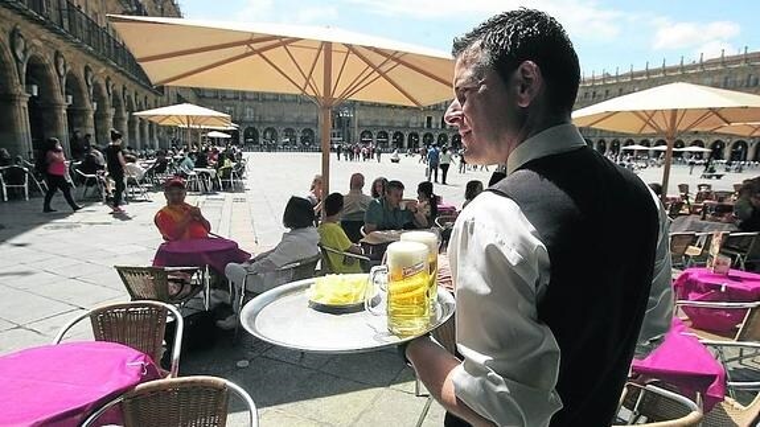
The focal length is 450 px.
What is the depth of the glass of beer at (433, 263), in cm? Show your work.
Opposite edges: (403, 232), (435, 309)
Actual size ≈ 19.9 cm
Size in the image = √((435 − 403)² + (309 − 232)²) = 83 px
Distance from the camera = focal length × actual size ÷ size in the image = 450 × 19.9 ÷ 83 = 107.9 cm
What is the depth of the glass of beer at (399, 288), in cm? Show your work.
Opposite edges: (399, 240), (399, 337)
Actual size ≈ 21.5 cm
Size in the image = 337 − 240 = 97 px
Distance from the camera = focal length × actual size ÷ size in the image = 450 × 21.5 ÷ 97 = 99.7 cm
